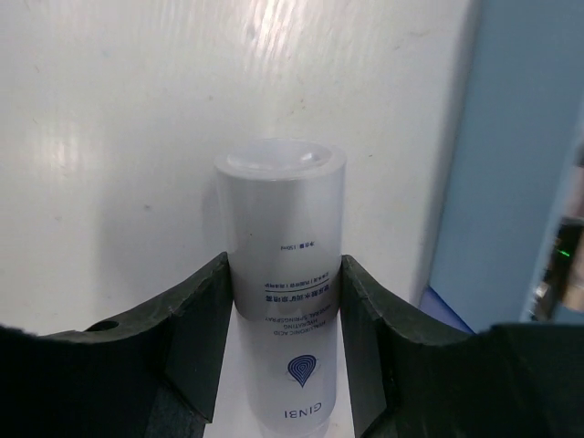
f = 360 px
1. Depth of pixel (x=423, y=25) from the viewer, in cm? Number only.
16.6
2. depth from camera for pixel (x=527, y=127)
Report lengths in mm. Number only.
138
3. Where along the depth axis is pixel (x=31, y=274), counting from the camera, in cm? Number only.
17.3
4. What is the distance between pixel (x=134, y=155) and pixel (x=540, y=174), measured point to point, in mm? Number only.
169
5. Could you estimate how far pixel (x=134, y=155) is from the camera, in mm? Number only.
163
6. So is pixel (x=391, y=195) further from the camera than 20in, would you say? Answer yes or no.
No.
